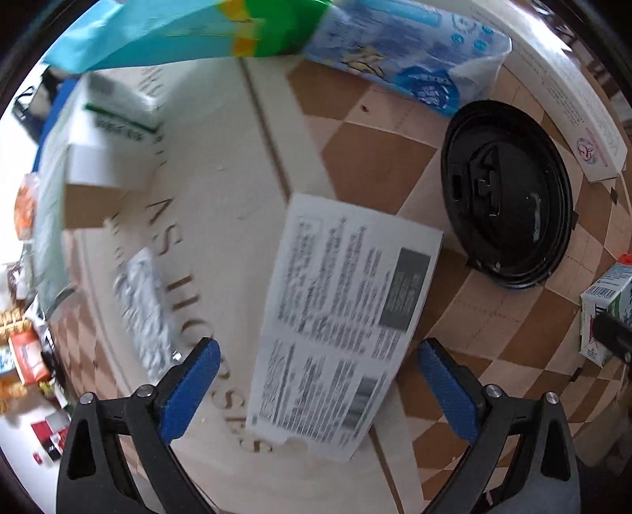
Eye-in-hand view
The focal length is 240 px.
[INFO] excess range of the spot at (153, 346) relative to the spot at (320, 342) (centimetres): 2
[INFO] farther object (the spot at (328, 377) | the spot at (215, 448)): spot at (215, 448)
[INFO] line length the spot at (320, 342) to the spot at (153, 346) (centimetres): 9
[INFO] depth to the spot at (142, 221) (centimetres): 11
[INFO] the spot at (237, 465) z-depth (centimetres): 10
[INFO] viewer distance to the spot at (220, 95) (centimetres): 9
